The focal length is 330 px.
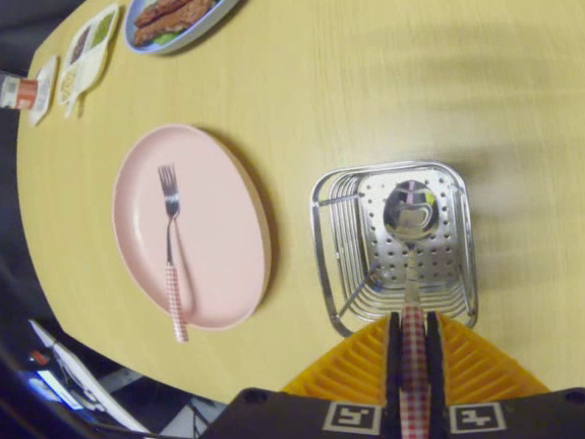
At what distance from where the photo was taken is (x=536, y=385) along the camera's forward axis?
0.067 meters

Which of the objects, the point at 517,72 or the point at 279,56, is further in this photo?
the point at 279,56

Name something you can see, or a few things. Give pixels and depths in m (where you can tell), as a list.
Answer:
- fork (171,202): 0.327 m
- wire cutlery holder (336,248)
- table (560,105): 0.172 m
- spoon (411,227): 0.233 m

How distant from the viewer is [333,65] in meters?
0.245

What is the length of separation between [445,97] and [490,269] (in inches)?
6.31

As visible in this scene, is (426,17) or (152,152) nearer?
(426,17)

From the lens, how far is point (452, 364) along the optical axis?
93mm

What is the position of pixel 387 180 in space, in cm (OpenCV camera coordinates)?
(7.0, -3.3, 23.6)

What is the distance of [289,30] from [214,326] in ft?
1.066

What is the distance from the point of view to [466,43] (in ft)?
0.642

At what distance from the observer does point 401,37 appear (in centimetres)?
21.8

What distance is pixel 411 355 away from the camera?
0.108 metres

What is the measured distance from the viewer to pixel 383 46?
0.739 feet

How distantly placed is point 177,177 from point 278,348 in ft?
0.699

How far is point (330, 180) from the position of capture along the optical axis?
0.261m

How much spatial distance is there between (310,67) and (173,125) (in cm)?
14.0

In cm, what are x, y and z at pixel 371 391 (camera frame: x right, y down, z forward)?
(1.7, 6.1, 8.7)

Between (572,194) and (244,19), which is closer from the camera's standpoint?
(572,194)
